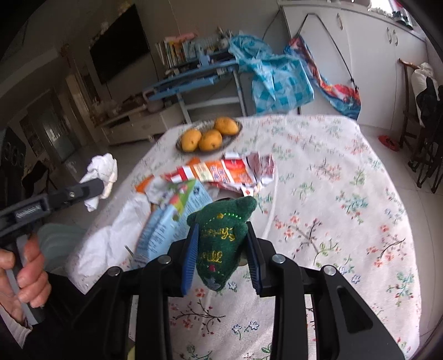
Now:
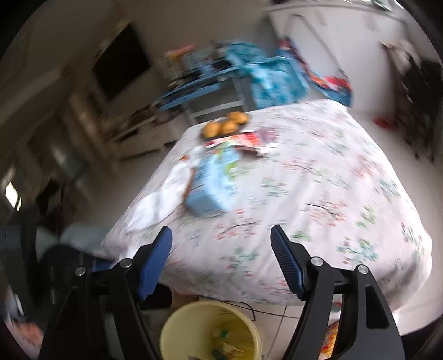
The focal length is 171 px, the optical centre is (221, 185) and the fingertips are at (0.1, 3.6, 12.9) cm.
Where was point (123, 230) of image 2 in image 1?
[77, 267]
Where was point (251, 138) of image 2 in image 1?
[235, 169]
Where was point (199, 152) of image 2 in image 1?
[159, 186]
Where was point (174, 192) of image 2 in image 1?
[127, 235]
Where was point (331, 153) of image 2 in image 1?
[344, 212]
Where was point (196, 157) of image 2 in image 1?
[156, 192]
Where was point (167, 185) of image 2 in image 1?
[118, 227]
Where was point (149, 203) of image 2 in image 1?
[100, 243]
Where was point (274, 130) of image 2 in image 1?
[269, 161]
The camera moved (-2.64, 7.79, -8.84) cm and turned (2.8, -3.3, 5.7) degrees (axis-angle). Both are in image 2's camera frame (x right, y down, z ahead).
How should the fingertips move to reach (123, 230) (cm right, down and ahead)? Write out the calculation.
Same point in image 1: (77, 267)
Lens distortion: too large to triangulate
Estimated depth ≈ 28.0 cm
Right of the camera ≈ -18.7 cm
Down from the camera ≈ 8.6 cm
From the fingertips = (right, down, depth) - fingertips = (-18.7, 8.6, 28.0) - (0.1, 3.6, 12.9) = (-18.8, 5.0, 15.1) cm
Would closing now pinch that exact spot? no
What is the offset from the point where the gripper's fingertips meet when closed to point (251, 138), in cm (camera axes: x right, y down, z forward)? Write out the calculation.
Same point in image 1: (235, 169)
Lens distortion: small
Without the rotation = (235, 169) rotated by (-2.8, 3.3, -5.7) degrees = (244, 176)
Disparity in y = 176 - 138 = 38 px
Pixels from centre = 176 - 185 = -9 px
Depth = (focal length × move down - pixels from centre × move ahead) / disparity = (171 × 7.79 - (-9) × (-8.84)) / 38 = (1332.09 - 79.56) / 38 = 1252.53 / 38 = 33.0 cm
Right of the camera ≈ 6.1 cm
Down from the camera ≈ -9.4 cm
From the fingertips = (right, down, depth) - fingertips = (6.1, -9.4, 33.0) - (0.1, 3.6, 12.9) = (6.0, -13.0, 20.1) cm
Would closing now pinch that exact spot? no
